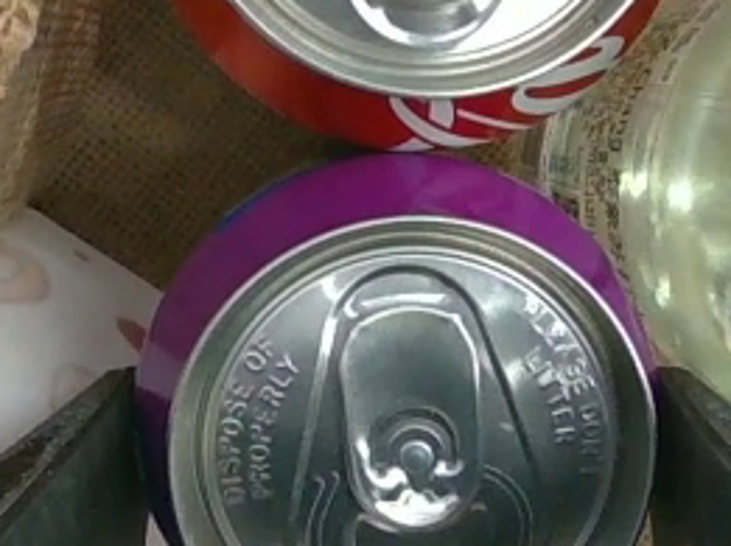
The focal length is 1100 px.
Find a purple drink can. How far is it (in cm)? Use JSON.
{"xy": [396, 404], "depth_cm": 11.7}
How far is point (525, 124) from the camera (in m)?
0.12
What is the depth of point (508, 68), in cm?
11.4
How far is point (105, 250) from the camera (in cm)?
22.1
